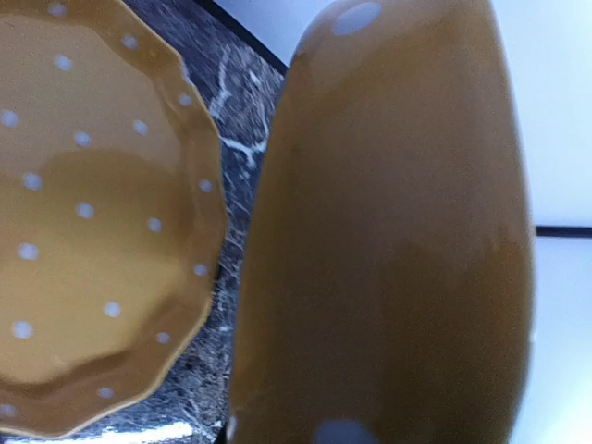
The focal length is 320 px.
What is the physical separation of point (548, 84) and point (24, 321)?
1.533 feet

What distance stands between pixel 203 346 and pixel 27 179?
183mm

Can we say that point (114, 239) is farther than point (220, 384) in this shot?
No

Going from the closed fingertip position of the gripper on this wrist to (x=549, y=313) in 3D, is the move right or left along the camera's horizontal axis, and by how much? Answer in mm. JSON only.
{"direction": "right", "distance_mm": 754}

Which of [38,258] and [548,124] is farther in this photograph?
[548,124]

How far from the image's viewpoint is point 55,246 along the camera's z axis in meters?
0.108

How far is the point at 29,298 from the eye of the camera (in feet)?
0.317

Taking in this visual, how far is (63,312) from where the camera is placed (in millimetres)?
109

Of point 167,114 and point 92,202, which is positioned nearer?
point 92,202

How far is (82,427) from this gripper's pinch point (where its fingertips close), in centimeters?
9.8

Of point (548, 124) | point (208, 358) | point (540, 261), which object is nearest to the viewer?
point (208, 358)

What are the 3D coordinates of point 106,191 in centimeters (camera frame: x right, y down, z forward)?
(-8.4, -1.4, 13.0)

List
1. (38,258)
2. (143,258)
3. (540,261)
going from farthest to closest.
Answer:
(540,261), (143,258), (38,258)

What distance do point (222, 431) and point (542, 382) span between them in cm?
92.2

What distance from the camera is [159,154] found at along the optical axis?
154 millimetres

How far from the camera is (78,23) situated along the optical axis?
0.105m

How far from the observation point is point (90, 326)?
0.119 meters

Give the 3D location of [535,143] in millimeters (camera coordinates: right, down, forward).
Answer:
(368, -118, 364)

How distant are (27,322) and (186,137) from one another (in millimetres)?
124

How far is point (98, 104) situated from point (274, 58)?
0.220 m

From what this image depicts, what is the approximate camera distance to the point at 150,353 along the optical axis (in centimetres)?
13.7

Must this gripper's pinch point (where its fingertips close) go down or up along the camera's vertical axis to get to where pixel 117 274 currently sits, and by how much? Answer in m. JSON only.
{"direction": "up", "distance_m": 0.030}

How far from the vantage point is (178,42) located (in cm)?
20.2

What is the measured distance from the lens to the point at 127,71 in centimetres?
13.3

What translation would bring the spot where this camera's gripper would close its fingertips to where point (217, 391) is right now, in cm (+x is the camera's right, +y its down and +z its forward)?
(-6.3, 9.2, 15.2)

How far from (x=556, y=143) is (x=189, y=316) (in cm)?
51.3

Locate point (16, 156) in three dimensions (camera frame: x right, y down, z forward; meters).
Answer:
(-0.109, -0.026, 0.093)
